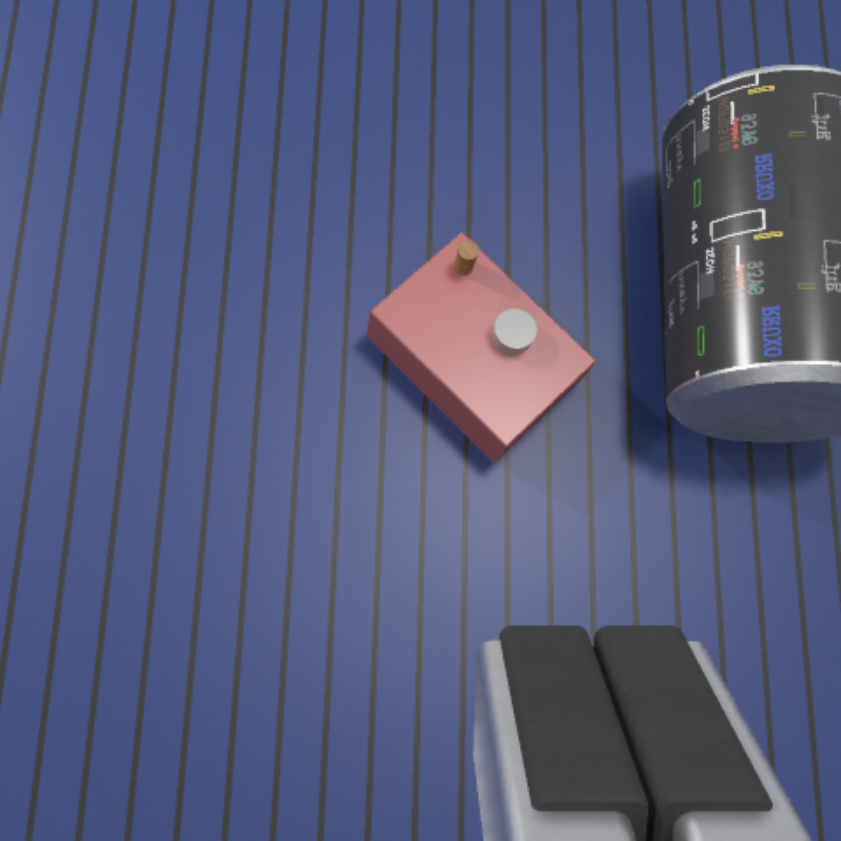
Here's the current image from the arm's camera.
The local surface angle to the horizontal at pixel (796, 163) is 13°.
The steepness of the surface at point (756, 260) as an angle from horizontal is 34°.
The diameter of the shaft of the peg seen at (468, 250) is 0.7 centimeters.
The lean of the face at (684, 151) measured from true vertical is 16°.
